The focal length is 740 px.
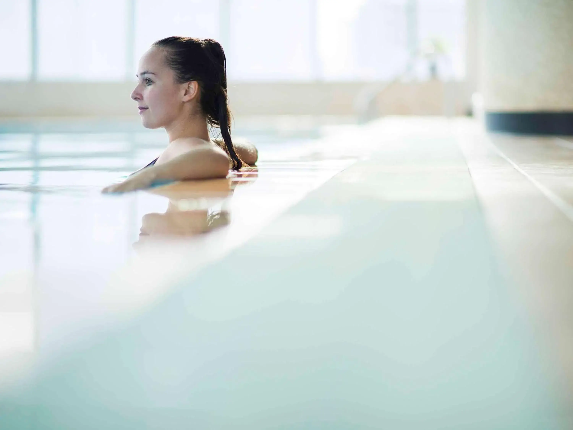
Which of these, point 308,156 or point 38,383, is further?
point 308,156

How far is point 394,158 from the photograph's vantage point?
358 centimetres

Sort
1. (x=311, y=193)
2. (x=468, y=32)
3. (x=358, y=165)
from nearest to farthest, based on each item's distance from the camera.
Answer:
(x=311, y=193) < (x=358, y=165) < (x=468, y=32)

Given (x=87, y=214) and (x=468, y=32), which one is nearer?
(x=87, y=214)

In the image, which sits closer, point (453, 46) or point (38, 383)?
point (38, 383)

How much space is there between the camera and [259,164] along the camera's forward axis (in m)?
3.35

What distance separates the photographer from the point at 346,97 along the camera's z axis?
1510 centimetres

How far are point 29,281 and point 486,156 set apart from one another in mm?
2903

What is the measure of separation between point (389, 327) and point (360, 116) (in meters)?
8.81

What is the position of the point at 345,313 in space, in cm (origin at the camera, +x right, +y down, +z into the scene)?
(6, 11, 80)

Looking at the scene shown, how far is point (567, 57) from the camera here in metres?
5.44

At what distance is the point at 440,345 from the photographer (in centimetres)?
69

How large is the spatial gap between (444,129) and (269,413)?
7237 mm

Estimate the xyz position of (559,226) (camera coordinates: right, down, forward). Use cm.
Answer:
(53, 2, 142)

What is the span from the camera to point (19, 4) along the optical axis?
1481 centimetres

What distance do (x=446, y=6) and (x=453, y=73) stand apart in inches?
187

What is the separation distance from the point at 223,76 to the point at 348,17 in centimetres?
1311

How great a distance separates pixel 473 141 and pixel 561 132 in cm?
90

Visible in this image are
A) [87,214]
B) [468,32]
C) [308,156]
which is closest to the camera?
[87,214]

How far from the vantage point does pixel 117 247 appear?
1203mm

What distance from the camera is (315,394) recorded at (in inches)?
23.5

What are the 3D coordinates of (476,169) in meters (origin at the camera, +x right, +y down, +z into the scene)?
(0.73, -0.18, 2.82)

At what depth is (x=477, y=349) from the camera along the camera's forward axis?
0.68 metres
